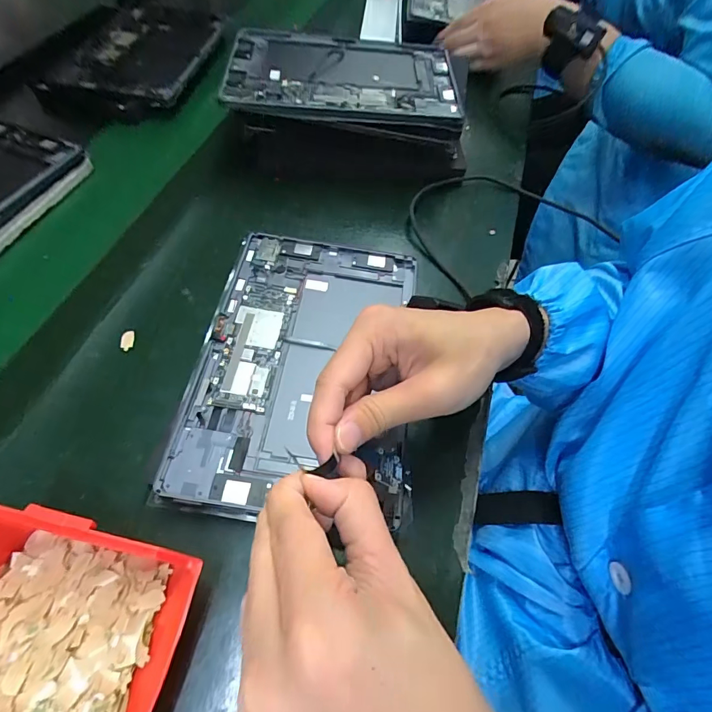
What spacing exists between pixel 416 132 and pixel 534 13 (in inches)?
13.54

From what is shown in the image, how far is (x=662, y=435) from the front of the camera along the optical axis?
269 mm

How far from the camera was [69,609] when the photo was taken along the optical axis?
0.252 meters

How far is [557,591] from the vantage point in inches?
13.86

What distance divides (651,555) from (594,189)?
623 mm

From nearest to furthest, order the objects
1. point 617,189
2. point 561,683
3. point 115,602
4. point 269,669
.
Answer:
1. point 269,669
2. point 115,602
3. point 561,683
4. point 617,189

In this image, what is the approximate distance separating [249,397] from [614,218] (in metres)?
0.648

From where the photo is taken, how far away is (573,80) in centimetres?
53.2

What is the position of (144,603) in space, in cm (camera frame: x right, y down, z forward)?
(-13.0, 15.2, 25.7)

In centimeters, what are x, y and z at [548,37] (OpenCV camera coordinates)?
(22.4, -37.1, 48.6)

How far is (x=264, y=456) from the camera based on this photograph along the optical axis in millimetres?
301

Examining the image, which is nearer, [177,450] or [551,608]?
[177,450]

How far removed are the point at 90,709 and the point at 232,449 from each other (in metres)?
0.155

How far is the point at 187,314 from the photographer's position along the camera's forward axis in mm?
391

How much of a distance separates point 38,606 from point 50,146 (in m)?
0.457

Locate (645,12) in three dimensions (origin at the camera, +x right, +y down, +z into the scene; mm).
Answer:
(359, -426, 519)

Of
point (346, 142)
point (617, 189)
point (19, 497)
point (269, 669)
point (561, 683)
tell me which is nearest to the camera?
point (269, 669)

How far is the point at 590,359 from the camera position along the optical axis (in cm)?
30.1

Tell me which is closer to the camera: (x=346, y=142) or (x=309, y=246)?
(x=309, y=246)

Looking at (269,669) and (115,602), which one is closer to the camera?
(269,669)

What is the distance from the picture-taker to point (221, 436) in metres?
0.304

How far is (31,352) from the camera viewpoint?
1.165 ft

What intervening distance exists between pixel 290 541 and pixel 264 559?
0.016 meters
